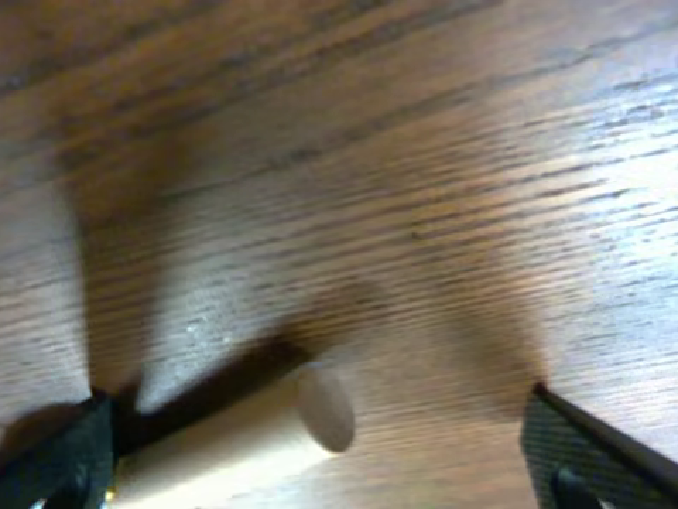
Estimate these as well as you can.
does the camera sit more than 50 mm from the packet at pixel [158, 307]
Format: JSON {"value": null}
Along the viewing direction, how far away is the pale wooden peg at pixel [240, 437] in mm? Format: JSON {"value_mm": 75}
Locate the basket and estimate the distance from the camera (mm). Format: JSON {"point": null, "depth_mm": null}
